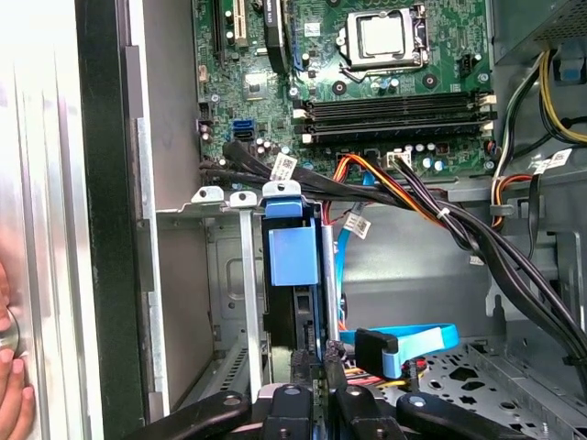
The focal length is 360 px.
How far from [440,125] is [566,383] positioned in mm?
194

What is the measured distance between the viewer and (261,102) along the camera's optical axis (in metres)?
0.31

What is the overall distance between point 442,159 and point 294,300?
7.81 inches

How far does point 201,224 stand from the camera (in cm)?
30.9

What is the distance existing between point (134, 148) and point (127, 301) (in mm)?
65

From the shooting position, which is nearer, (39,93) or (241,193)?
(241,193)

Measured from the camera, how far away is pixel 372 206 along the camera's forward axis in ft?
1.05

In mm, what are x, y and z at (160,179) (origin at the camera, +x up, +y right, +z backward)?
(27, -81, -221)

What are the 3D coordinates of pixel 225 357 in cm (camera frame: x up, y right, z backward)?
(-11.4, -5.9, -31.1)

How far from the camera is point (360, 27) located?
11.76 inches

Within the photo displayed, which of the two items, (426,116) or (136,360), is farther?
(426,116)

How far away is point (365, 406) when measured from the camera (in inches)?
4.03

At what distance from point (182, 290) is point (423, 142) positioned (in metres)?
0.22

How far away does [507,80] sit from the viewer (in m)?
0.30

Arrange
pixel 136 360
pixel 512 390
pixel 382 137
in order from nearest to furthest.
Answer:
pixel 136 360
pixel 512 390
pixel 382 137

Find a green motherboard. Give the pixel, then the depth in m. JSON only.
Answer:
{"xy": [367, 82], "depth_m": 0.302}

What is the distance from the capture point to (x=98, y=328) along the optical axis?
6.02 inches

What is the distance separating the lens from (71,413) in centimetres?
33.8
